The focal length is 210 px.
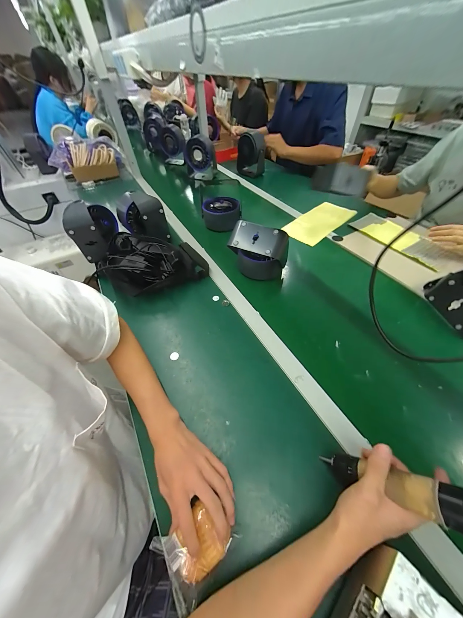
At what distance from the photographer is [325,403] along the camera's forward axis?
1.255 ft

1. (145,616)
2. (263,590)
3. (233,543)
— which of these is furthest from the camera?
(145,616)

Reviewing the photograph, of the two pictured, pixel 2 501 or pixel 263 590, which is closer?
pixel 2 501

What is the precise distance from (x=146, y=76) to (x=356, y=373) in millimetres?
866

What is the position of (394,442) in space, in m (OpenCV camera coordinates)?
(0.283, 0.230, 0.354)

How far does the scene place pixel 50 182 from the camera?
3.848 ft

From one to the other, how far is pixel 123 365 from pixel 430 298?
73.5 cm

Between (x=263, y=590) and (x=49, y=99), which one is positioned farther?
(x=49, y=99)

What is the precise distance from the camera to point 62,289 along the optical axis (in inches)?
12.01

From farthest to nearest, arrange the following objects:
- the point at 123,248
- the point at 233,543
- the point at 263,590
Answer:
the point at 123,248
the point at 233,543
the point at 263,590

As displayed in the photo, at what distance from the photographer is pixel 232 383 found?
42.1cm

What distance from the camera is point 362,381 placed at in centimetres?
41.6

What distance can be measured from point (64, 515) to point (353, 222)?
3.401ft

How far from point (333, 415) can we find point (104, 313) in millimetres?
439

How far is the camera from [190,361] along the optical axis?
1.475ft

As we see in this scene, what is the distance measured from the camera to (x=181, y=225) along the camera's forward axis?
80.3 cm

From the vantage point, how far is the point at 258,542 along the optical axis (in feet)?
0.90

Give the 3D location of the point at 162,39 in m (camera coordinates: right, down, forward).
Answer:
(-0.157, -0.610, 0.465)

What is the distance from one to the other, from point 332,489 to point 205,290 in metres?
0.47

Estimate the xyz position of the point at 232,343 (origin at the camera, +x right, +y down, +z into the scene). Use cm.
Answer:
(0.3, 8.0, 47.6)

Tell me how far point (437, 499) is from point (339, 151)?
126.9 cm

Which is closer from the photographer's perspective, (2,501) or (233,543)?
(2,501)

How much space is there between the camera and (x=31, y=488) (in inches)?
7.72
